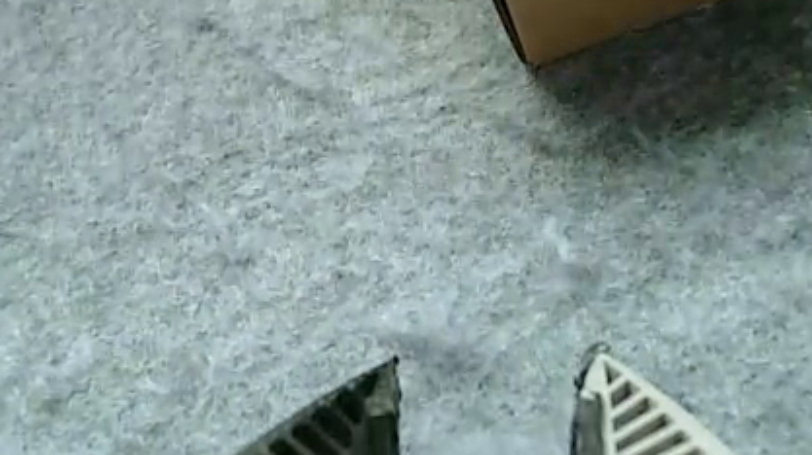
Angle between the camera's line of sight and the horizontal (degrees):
60 degrees
